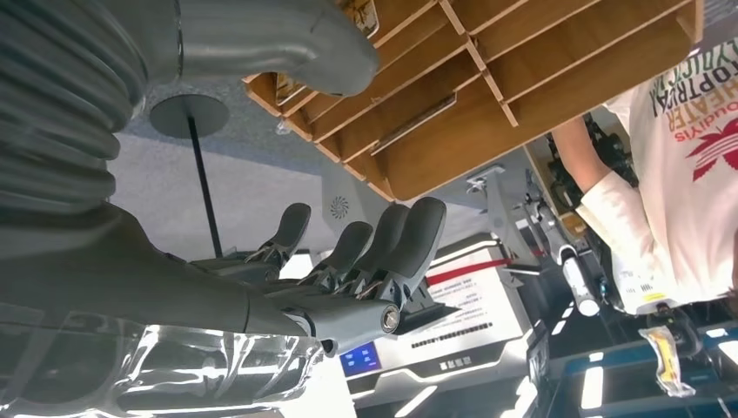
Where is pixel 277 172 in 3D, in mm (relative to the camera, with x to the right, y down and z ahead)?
(-491, -222, 2025)

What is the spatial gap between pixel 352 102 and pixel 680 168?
2.676 feet

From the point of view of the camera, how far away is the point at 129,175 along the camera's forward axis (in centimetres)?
159.2

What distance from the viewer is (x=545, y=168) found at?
2.114 metres

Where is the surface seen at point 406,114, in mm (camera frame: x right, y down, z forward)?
(23, -60, 226)

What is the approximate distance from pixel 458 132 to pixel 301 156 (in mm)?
1769

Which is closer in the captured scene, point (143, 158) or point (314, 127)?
point (314, 127)

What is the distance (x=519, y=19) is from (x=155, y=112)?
145.6cm

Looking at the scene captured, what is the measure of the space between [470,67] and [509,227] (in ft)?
11.488

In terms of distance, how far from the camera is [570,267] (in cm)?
190.7

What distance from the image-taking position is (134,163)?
1.541m

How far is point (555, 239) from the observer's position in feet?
6.677

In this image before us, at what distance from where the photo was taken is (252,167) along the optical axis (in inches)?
75.11

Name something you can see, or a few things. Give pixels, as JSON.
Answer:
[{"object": "tray", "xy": [487, 105]}]

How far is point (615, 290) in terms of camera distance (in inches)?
72.41

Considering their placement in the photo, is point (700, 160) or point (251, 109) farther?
point (251, 109)

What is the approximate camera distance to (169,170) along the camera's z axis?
1.654 metres

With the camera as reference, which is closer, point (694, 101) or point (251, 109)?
point (694, 101)
